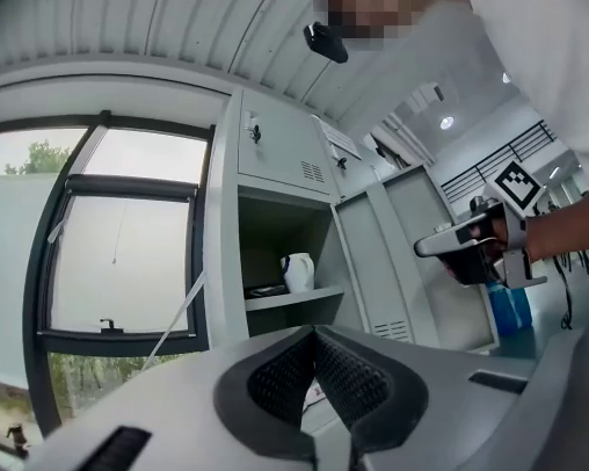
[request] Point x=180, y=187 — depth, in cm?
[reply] Estimated at 99 cm.
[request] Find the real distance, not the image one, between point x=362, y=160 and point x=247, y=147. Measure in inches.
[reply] 21 in
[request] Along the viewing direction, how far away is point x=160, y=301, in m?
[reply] 0.71 m from the camera.
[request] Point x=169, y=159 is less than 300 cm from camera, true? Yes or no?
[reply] yes
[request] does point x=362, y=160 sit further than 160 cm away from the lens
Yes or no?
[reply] no
